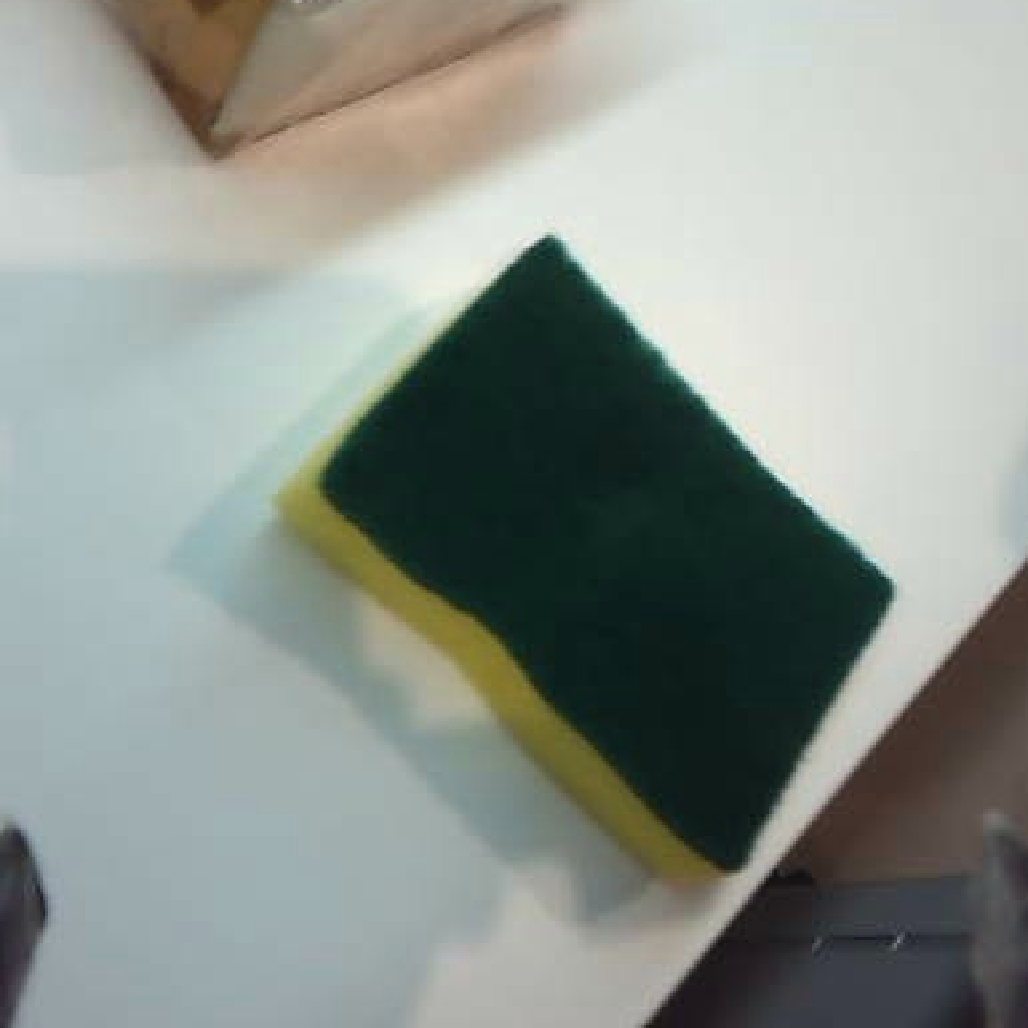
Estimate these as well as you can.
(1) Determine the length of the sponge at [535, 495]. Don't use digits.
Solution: Ten centimetres.
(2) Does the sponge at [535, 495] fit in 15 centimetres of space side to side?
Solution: Yes.
